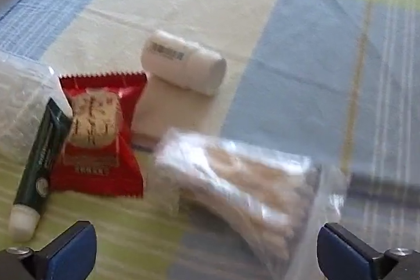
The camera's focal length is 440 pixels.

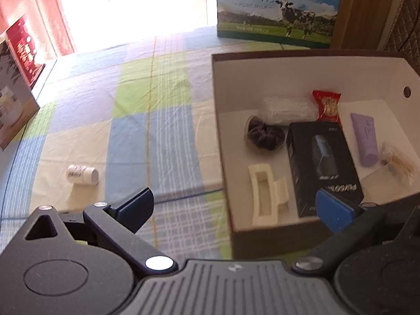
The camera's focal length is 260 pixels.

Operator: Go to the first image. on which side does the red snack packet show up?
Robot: left
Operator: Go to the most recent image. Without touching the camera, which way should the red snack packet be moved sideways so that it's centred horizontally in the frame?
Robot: left
